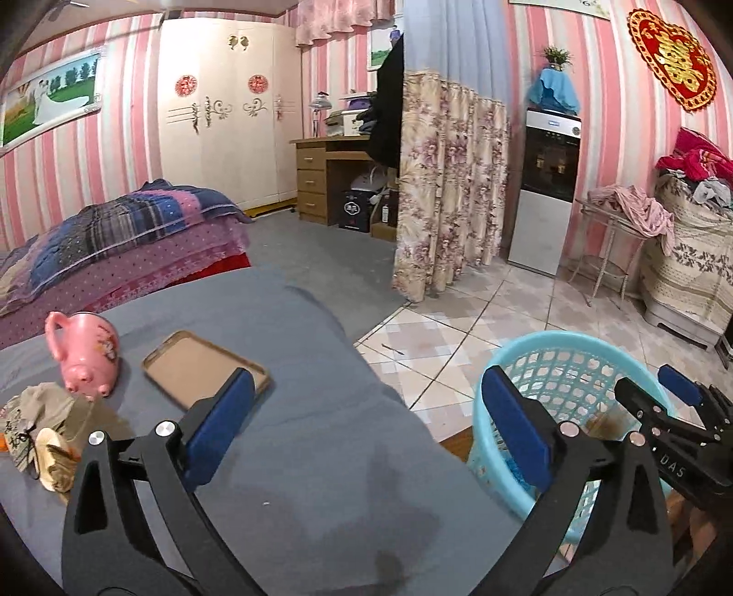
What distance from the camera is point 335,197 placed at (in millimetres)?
2223

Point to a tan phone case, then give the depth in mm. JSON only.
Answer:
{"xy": [204, 369], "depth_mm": 235}

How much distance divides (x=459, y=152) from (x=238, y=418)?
1180mm

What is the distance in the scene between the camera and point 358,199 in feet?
6.86

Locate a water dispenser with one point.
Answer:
(545, 184)

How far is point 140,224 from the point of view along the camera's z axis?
2.705 feet

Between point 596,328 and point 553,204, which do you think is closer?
point 596,328

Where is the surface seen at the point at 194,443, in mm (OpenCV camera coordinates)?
(-49, 43, 62)

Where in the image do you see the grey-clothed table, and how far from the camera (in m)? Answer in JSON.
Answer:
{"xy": [312, 436], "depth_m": 0.188}

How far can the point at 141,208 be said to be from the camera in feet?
2.86

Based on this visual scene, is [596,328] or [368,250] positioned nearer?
[596,328]

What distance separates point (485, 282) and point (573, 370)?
125.0cm

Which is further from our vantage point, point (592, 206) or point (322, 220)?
point (322, 220)

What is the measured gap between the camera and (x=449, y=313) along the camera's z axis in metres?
1.20

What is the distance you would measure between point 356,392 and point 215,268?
3.672 feet

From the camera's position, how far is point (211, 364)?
0.24 meters

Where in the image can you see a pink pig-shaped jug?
(85, 353)

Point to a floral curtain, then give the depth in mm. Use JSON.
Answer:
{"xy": [449, 184], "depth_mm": 1042}

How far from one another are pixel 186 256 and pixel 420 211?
3.129ft

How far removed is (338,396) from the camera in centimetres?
22.3

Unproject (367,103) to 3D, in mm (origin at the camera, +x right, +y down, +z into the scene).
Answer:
(14, -1497, 1901)

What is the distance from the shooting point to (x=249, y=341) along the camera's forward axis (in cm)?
27.7
